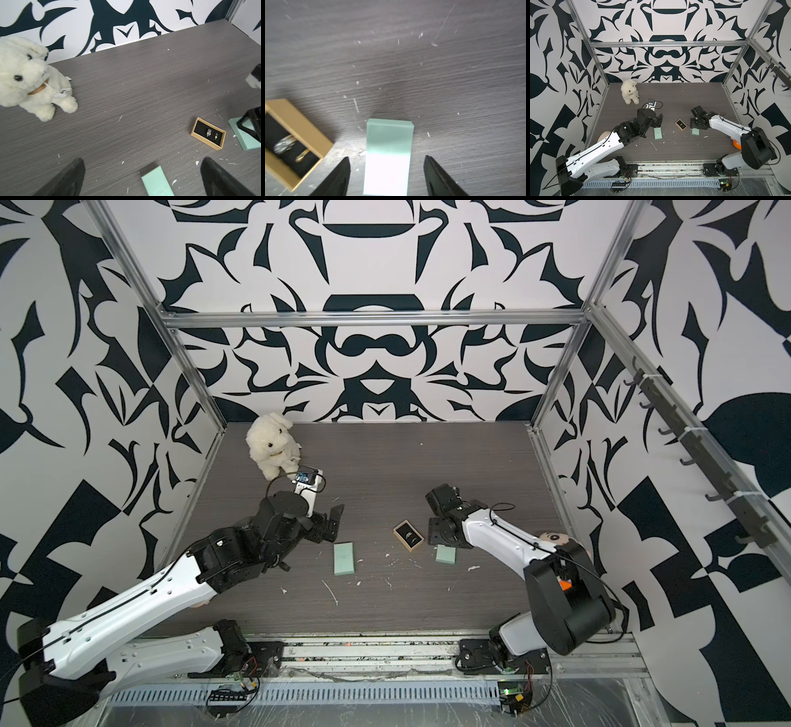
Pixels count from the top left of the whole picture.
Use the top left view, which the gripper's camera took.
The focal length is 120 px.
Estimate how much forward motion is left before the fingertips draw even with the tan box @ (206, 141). 179 mm
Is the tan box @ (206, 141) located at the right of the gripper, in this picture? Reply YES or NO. YES
